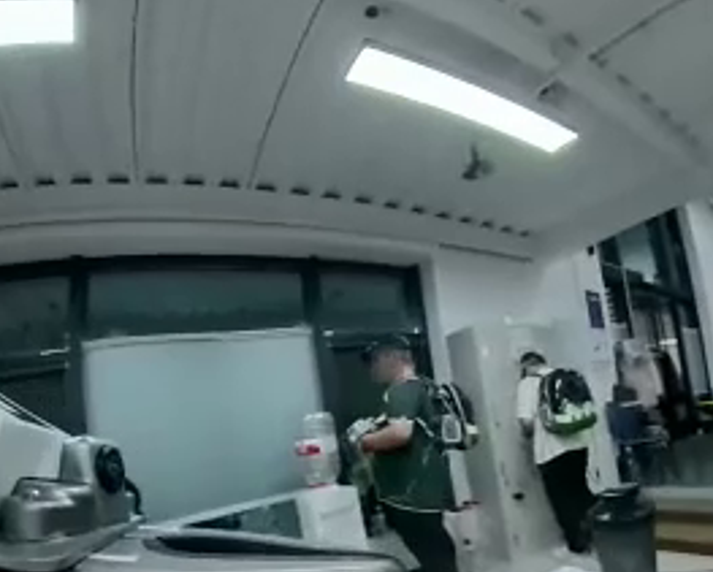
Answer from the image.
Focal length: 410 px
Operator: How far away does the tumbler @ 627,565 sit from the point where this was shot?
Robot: 1.0 ft
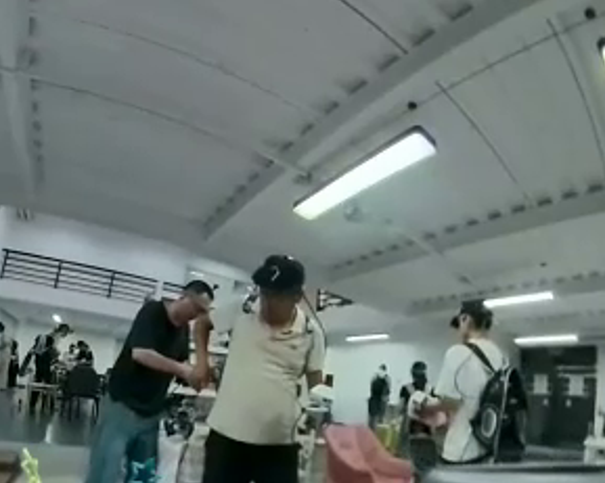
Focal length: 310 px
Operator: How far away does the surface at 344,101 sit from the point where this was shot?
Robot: 6.9 ft
